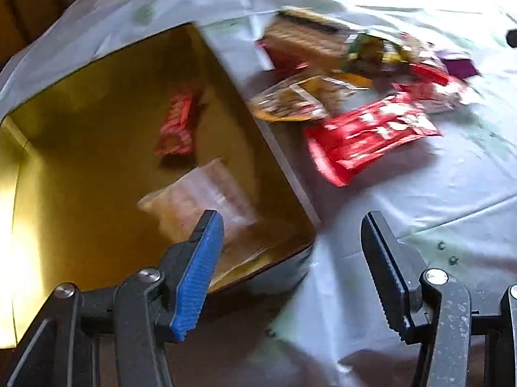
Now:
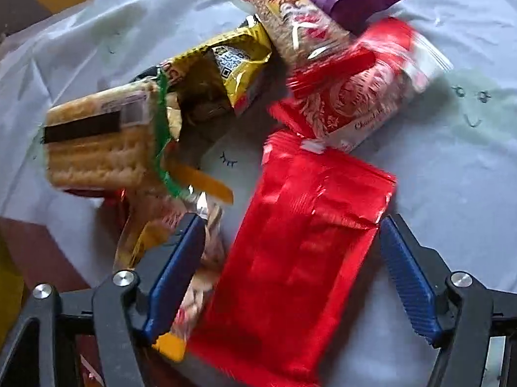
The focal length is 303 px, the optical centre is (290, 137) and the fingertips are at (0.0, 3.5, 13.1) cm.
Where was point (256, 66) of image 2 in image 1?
[398, 59]
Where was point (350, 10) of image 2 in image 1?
[450, 66]
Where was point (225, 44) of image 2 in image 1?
[391, 43]
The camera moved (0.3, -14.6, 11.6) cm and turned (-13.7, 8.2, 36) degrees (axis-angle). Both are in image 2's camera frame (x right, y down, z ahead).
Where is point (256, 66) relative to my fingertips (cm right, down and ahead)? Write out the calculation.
In image 1: (398, 59)
Lens distortion: too large to triangulate
Depth by eye ≈ 15.3 cm
Right of the camera = (x − centre x) × depth ÷ focal length = (256 − 290) × 15.3 ÷ 303 = -1.7 cm
Down from the camera = (y − centre y) × depth ÷ focal length = (66 − 137) × 15.3 ÷ 303 = -3.6 cm
From the fingertips = (right, down, depth) − fingertips = (-1.7, -3.6, 15.3) − (0.0, 3.5, 13.1) = (-1.7, -7.1, 2.2) cm
Would the fingertips close on that exact spot? no
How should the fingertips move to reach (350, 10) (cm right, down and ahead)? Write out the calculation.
In image 1: (450, 66)
Lens distortion: too large to triangulate
Depth by eye ≈ 16.0 cm
Right of the camera ≈ 3.4 cm
Down from the camera ≈ -7.3 cm
From the fingertips = (right, down, depth) − fingertips = (3.4, -7.3, 16.0) − (0.0, 3.5, 13.1) = (3.4, -10.8, 2.9) cm
Would the fingertips close on that exact spot? no
